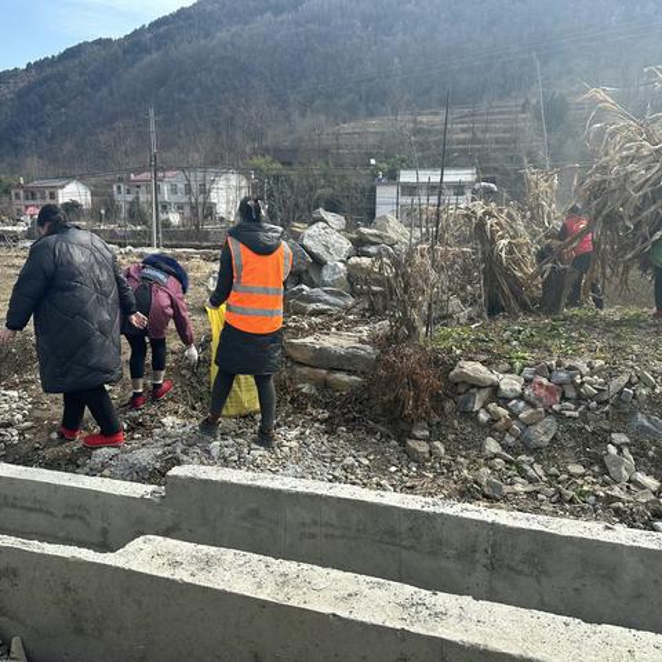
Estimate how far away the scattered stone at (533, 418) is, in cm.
438.3
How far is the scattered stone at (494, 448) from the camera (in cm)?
429.3
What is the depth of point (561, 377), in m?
4.535
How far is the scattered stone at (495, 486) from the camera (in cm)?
391.6
